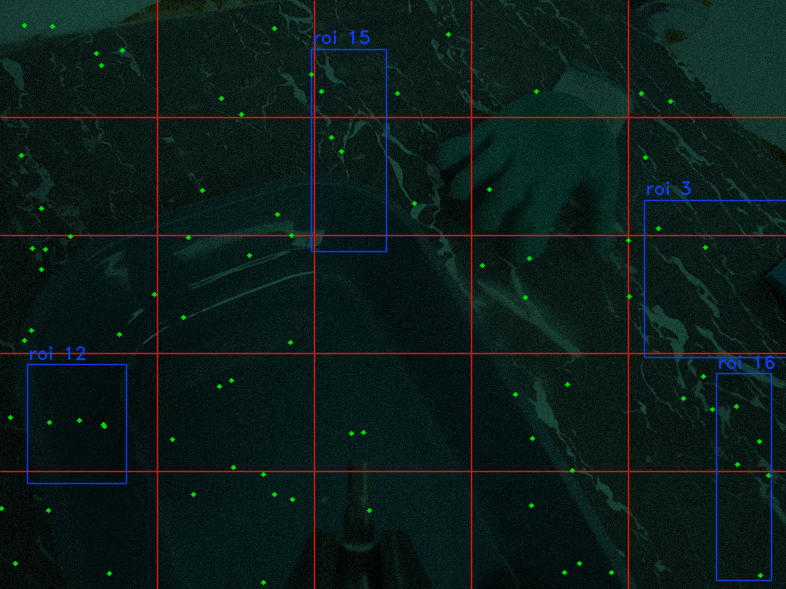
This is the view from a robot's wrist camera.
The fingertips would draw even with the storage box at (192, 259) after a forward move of 0.12 m.
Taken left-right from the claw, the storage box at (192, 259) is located 0.08 m left.
